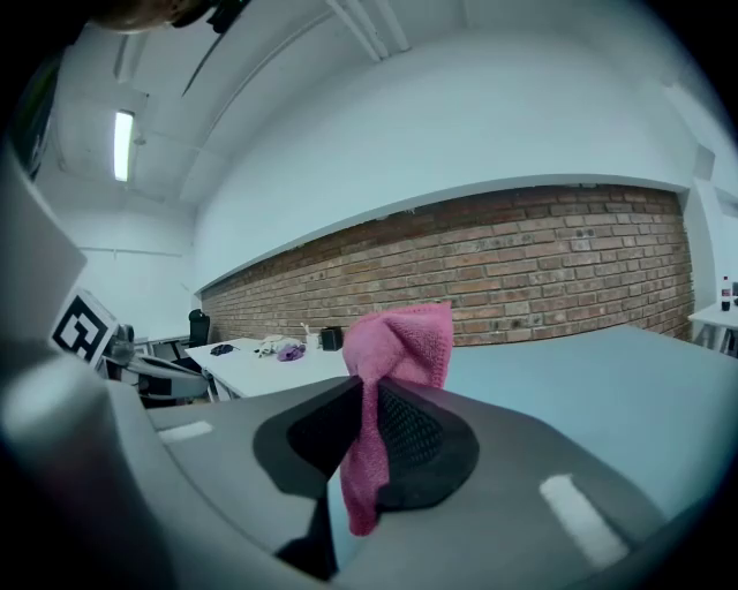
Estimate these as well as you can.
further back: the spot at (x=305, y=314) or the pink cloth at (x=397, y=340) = spot at (x=305, y=314)
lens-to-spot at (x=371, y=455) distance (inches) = 3.7
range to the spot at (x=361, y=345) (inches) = 4.3
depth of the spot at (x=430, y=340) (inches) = 4.0
